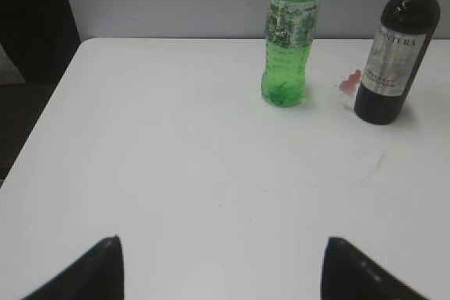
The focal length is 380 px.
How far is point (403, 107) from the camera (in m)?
0.518
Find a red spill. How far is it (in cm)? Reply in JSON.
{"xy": [348, 86], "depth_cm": 54.6}
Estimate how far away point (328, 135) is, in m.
0.485
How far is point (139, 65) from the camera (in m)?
0.609
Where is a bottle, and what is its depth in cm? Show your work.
Position in the image: (410, 15)
Opposite edges: (373, 43), (419, 63)
Span in the image = sqrt((419 - 373)**2 + (63 - 43)**2) = 50 px
True span ~ 5.5 cm
Depth = focal length * true span / span in the image = 380 * 5.5 / 50 = 41.8 cm
